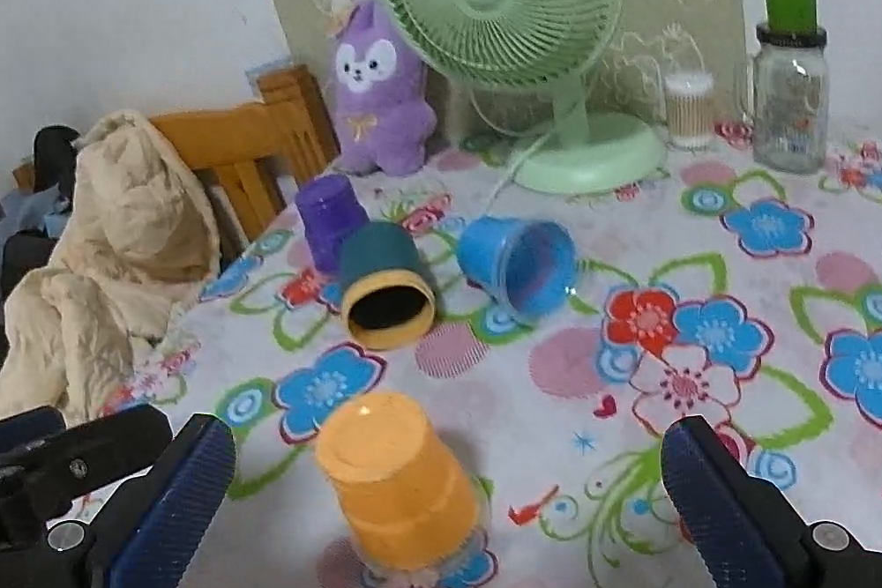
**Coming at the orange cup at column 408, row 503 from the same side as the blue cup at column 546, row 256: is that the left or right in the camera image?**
right

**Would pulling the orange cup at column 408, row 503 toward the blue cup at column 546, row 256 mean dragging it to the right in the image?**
yes

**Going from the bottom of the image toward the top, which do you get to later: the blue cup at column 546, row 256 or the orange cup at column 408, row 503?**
the blue cup

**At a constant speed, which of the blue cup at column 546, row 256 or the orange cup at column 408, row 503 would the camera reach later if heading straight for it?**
the blue cup

